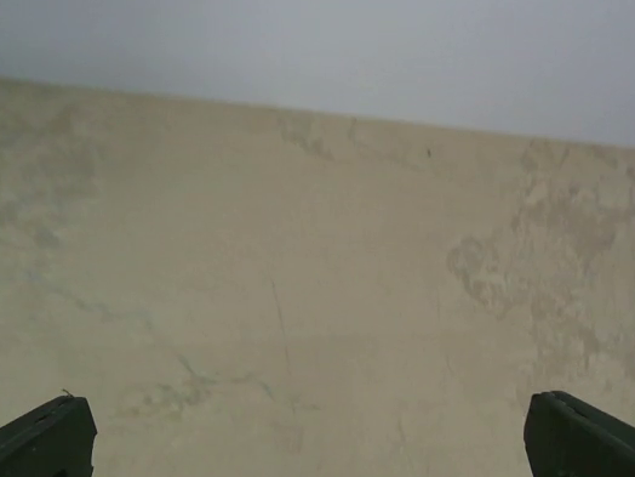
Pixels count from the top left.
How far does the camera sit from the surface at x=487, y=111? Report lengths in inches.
21.6 in.
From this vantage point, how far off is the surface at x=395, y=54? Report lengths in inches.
17.9 in.
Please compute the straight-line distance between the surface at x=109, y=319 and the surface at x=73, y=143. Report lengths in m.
0.164 m.
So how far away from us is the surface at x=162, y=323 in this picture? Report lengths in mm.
357 mm.
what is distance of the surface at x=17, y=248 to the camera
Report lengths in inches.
13.8 in.
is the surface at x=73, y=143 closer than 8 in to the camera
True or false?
False.
